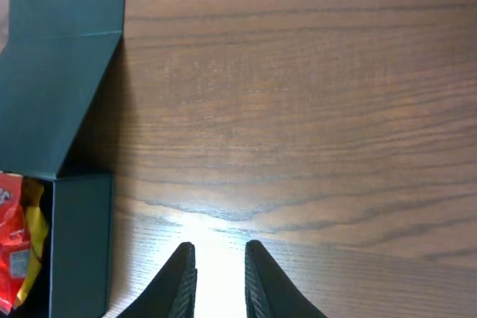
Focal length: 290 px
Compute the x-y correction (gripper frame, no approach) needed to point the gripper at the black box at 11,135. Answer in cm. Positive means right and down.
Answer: (-22.6, 3.7)
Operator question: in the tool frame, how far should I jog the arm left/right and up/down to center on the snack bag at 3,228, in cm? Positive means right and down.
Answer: (-23.6, 13.1)
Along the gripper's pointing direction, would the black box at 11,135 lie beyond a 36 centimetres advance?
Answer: no
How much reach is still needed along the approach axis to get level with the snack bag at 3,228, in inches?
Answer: 7.1
